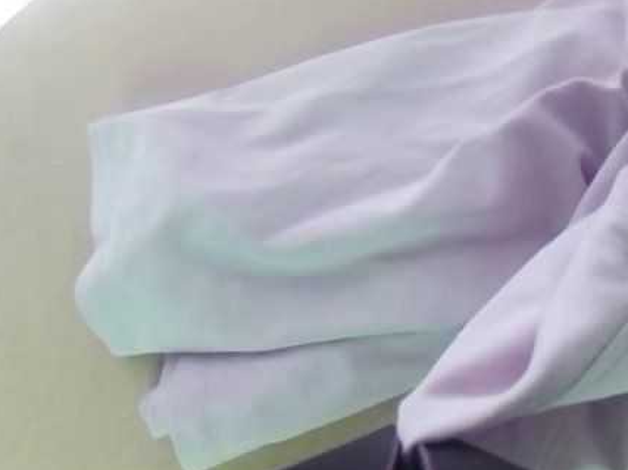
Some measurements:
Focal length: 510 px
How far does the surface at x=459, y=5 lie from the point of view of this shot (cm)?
around 28.6 cm

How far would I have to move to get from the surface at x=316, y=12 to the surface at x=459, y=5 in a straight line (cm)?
around 8.8 cm

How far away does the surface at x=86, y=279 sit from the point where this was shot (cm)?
around 23.2 cm

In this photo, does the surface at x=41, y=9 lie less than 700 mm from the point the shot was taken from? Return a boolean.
true

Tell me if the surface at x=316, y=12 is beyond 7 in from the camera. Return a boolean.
true

